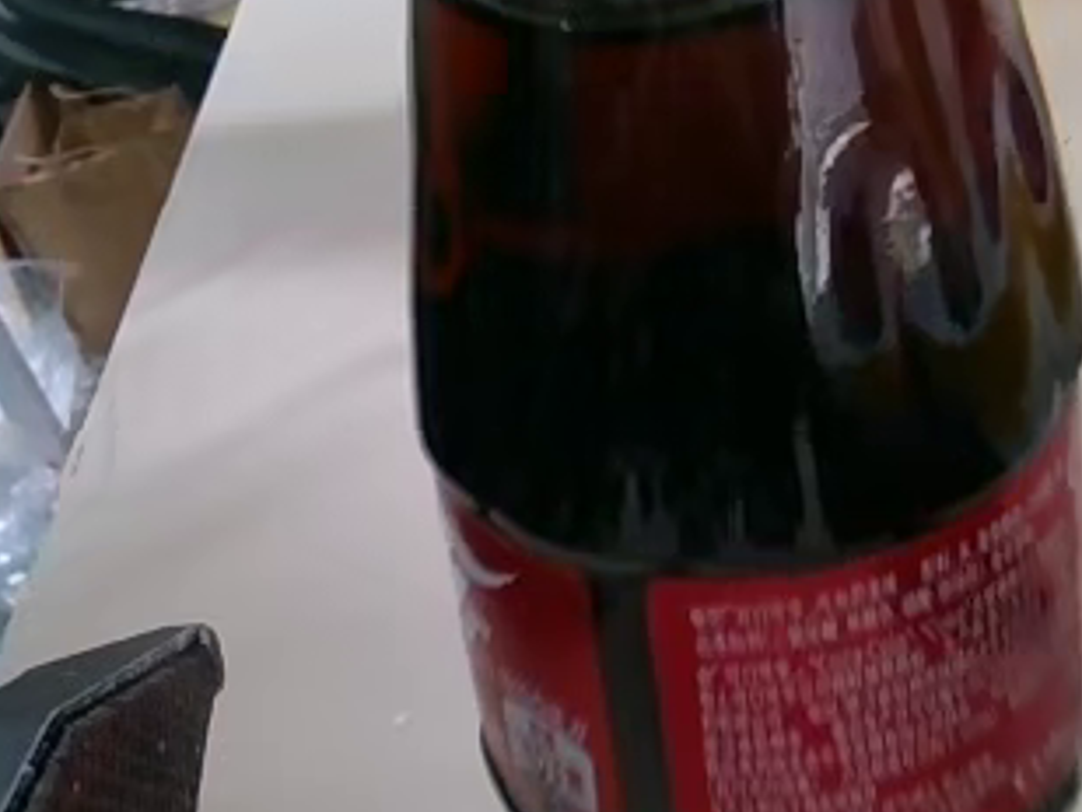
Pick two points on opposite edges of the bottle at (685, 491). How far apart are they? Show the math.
Physical span ~ 4.6 cm
Edges: (447, 503), (1080, 472)
Apparent span = sqrt((1080 - 447)**2 + (503 - 472)**2) = 634 px
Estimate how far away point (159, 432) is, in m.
0.312
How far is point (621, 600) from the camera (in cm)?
9.7
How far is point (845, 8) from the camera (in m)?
0.082
